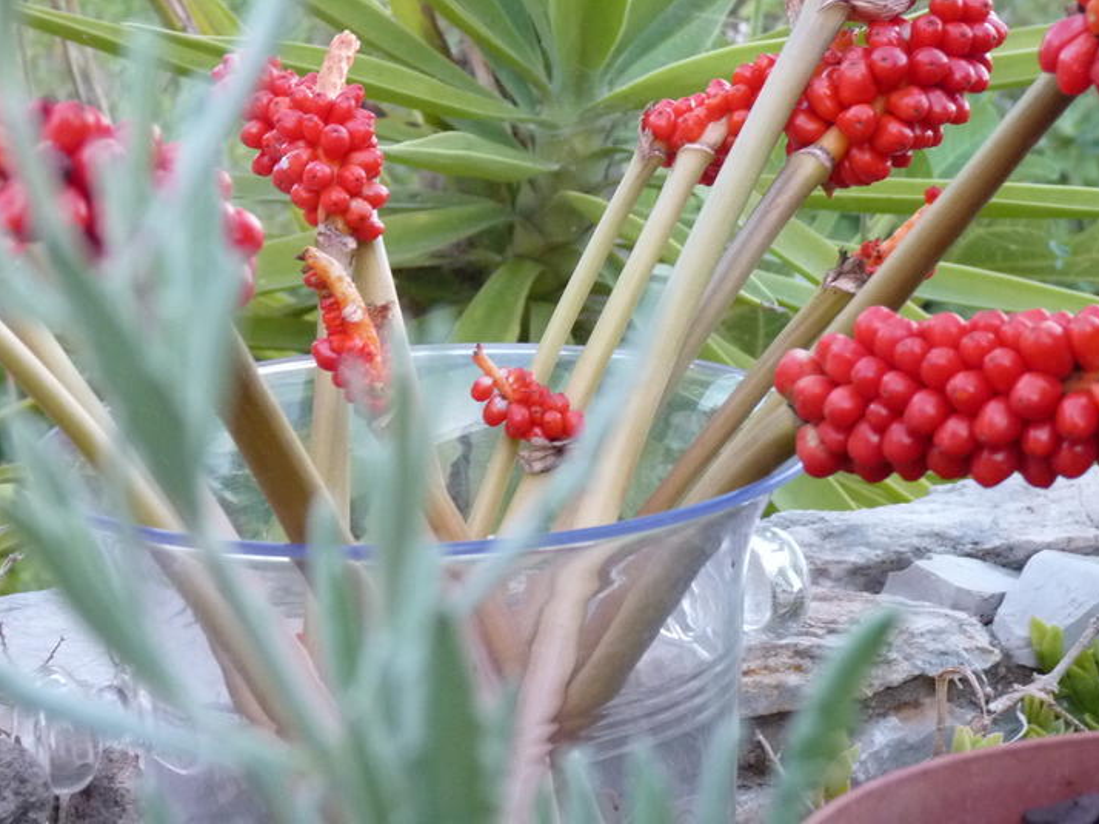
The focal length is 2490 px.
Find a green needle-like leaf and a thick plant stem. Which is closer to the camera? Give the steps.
Green needle-like leaf: pixel (293, 56), depth ≈ 94.3 cm
Thick plant stem: pixel (708, 251), depth ≈ 47.8 cm
Depths: 47.8 < 94.3
Closer: thick plant stem
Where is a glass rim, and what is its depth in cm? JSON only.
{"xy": [487, 542], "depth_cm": 42.3}
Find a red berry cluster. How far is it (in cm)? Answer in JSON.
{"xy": [987, 393], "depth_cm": 40.3}
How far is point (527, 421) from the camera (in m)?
0.48
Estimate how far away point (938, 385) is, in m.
0.41
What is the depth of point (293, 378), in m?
0.53
